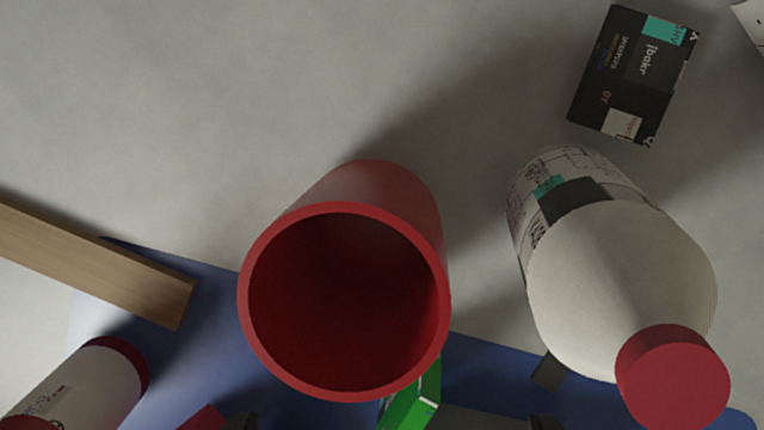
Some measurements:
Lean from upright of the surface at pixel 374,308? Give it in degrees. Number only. 3
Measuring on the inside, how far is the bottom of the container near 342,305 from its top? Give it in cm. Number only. 11.8
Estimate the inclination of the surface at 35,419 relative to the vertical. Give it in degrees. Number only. 0
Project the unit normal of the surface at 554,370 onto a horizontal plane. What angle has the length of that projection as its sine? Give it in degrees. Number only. 0
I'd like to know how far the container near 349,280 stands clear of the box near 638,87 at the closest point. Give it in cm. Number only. 8.6
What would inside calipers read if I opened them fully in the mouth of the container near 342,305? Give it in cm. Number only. 8.6
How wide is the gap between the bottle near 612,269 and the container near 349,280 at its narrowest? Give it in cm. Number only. 3.2
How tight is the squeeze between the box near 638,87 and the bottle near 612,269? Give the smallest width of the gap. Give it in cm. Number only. 1.1
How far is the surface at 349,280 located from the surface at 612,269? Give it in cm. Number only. 21.9
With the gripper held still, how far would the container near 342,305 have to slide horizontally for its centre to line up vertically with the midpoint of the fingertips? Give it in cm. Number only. 4.2
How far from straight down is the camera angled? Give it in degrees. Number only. 17
